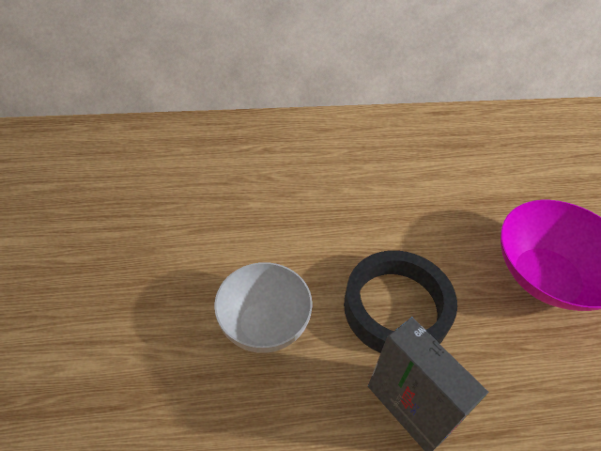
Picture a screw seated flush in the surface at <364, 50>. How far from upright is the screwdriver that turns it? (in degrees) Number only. 90
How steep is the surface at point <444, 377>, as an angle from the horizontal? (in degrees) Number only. 0
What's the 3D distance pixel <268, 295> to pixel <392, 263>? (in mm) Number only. 123
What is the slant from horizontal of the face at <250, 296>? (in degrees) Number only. 44
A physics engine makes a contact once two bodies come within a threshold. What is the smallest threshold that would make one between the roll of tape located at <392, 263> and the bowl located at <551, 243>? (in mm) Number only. 54
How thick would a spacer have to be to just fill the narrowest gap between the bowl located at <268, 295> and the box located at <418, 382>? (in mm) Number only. 65
